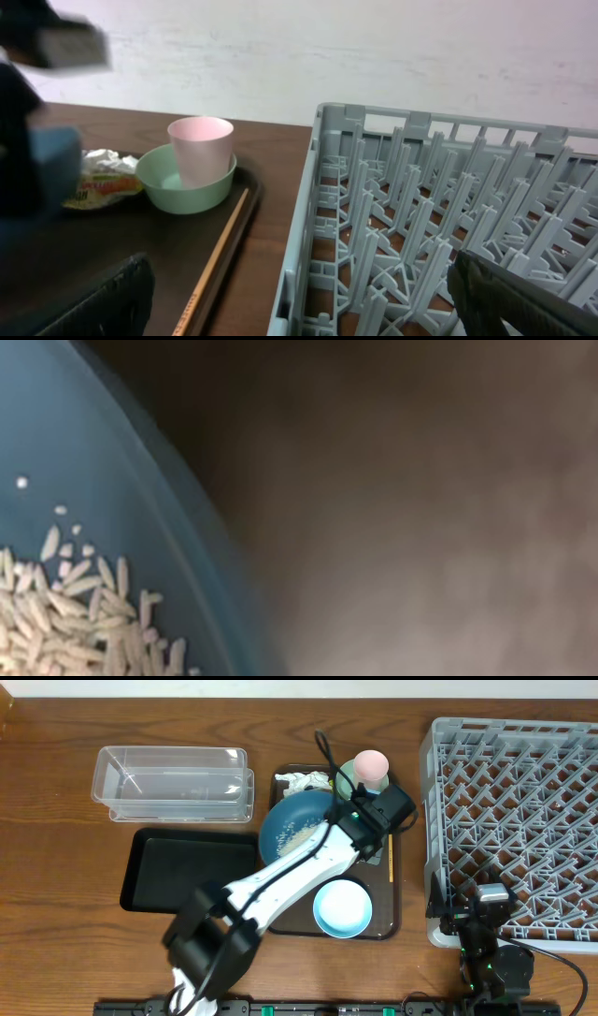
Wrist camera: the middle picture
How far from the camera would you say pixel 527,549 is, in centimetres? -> 18.8 centimetres.
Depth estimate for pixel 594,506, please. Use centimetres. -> 18.7 centimetres.
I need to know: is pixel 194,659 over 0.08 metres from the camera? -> Yes.
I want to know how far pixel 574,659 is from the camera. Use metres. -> 0.188 metres.
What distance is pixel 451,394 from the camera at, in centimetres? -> 18.8 centimetres.
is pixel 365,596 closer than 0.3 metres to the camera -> Yes.
